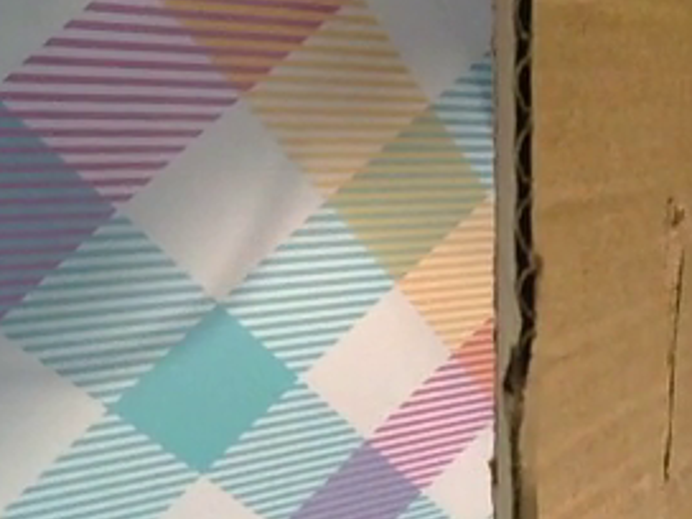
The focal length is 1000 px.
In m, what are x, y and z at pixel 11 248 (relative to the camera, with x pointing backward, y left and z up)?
(-0.530, 0.164, 0.005)

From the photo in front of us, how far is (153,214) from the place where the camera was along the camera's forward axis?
0.56m

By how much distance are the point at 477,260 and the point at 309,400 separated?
14.9 centimetres

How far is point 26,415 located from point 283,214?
180 millimetres

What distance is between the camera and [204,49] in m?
0.54

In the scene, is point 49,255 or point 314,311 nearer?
point 49,255

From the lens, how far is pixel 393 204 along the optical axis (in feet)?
2.08

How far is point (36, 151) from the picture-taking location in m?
0.52

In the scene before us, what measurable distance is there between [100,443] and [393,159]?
242mm

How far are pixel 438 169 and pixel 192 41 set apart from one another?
18.2cm

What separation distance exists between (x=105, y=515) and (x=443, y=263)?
0.876ft

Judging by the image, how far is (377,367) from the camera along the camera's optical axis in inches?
27.16

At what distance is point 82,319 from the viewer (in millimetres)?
566

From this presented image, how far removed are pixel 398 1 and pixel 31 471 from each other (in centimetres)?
33.7

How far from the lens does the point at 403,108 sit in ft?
1.99

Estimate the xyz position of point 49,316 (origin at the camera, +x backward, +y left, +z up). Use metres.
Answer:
(-0.557, 0.154, -0.031)

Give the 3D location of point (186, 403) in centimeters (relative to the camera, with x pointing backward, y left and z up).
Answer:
(-62.3, 9.4, -8.8)

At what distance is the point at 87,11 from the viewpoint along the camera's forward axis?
19.65 inches

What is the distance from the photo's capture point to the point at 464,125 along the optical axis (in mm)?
636
